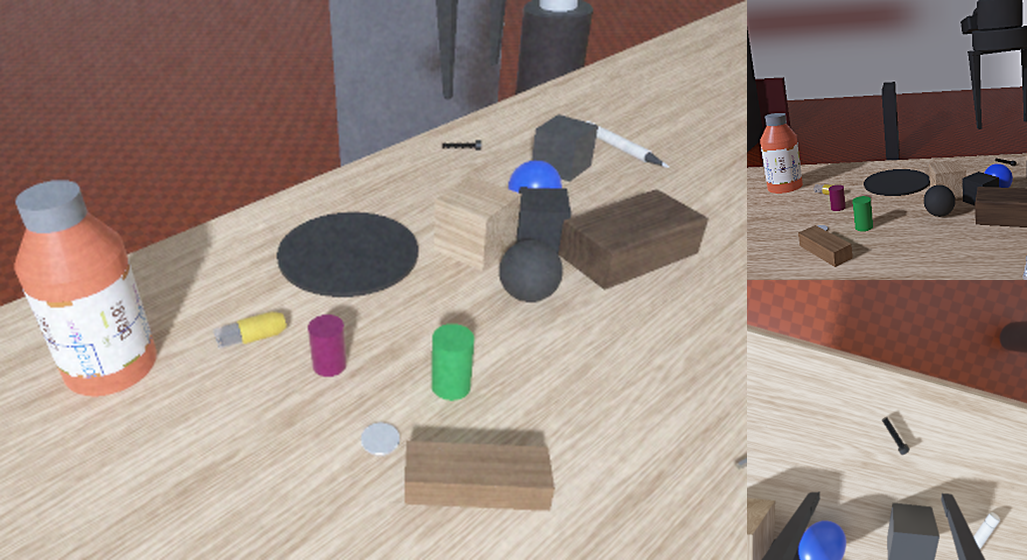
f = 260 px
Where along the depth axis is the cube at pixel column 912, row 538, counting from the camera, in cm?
approx. 21.4 cm

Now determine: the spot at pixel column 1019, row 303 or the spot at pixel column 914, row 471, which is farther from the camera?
the spot at pixel column 1019, row 303

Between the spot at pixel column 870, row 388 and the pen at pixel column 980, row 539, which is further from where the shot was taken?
the pen at pixel column 980, row 539

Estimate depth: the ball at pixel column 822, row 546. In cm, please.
approx. 21.9 cm

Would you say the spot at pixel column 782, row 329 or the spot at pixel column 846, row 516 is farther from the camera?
the spot at pixel column 782, row 329

